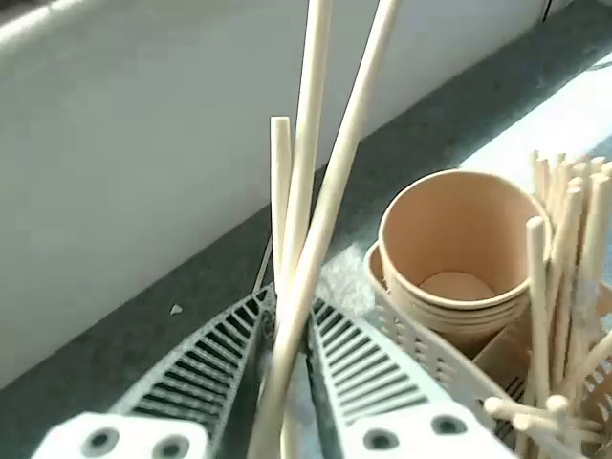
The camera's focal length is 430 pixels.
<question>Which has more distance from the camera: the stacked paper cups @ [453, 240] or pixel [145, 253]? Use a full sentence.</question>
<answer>As for pixel [145, 253] and the stacked paper cups @ [453, 240], the farther away is pixel [145, 253].</answer>
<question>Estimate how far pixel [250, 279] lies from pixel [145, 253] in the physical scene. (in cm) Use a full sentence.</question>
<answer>The actual distance between pixel [145, 253] and pixel [250, 279] is close to 10.7 cm.</answer>
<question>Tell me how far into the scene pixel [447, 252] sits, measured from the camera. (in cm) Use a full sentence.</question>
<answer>From the viewpoint of this photo, pixel [447, 252] is 26.3 cm away.</answer>
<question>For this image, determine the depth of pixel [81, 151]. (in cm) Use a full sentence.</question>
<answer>The depth of pixel [81, 151] is 33.4 cm.</answer>
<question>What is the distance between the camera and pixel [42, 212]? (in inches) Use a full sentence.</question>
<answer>From where the picture was taken, pixel [42, 212] is about 13.6 in away.</answer>
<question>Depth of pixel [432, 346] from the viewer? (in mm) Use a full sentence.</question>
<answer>The camera sees pixel [432, 346] at a depth of 209 mm.</answer>
